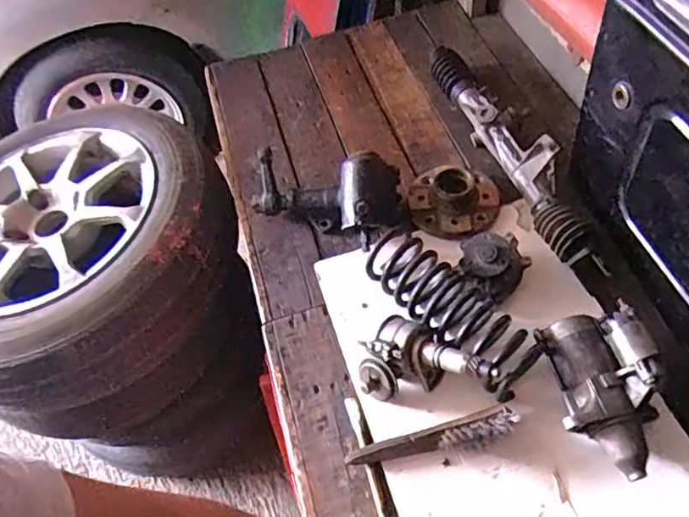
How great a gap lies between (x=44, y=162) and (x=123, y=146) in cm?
16.3

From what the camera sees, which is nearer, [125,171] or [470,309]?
[470,309]

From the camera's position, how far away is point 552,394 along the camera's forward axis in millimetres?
737

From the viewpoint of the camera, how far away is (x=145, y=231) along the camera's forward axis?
932 millimetres

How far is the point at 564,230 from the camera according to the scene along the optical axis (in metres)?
0.810

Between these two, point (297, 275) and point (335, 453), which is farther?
point (297, 275)

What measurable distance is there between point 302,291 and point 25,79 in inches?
50.42

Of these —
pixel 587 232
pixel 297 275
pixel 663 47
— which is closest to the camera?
pixel 663 47

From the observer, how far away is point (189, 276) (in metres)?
0.929

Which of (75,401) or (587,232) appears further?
(75,401)

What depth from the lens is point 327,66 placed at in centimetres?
113.8

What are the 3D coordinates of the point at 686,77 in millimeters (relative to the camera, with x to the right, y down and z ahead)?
(380, -201, 622)

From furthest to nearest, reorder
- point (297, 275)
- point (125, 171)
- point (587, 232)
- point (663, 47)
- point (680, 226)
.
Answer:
point (125, 171) → point (297, 275) → point (587, 232) → point (680, 226) → point (663, 47)

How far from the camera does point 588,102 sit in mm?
779

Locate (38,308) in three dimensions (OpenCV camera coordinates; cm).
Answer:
(-45.7, 7.4, 87.9)

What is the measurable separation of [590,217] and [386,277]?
0.979 feet

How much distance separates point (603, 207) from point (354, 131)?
1.474ft

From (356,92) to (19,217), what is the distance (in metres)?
0.640

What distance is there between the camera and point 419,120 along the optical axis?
1.028m

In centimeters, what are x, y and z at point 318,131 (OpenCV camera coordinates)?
(-4.7, -22.8, 103.6)

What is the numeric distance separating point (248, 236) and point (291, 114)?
0.265 metres

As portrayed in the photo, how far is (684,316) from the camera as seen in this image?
0.714 m

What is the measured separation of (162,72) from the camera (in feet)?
5.877
